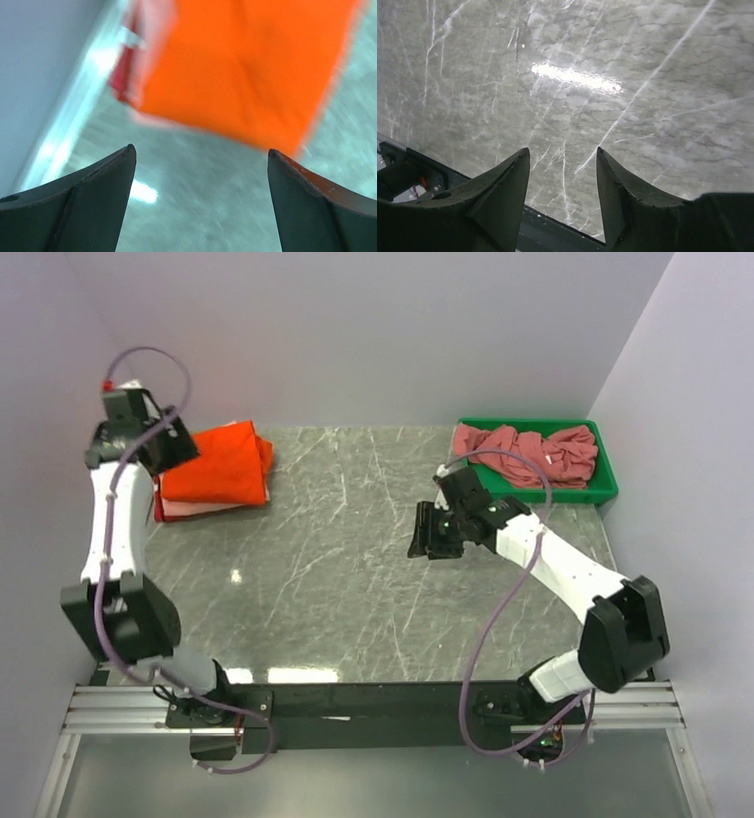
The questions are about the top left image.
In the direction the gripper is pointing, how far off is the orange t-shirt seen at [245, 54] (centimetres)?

17.0cm.

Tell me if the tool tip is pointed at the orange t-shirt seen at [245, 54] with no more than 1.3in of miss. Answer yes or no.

No.

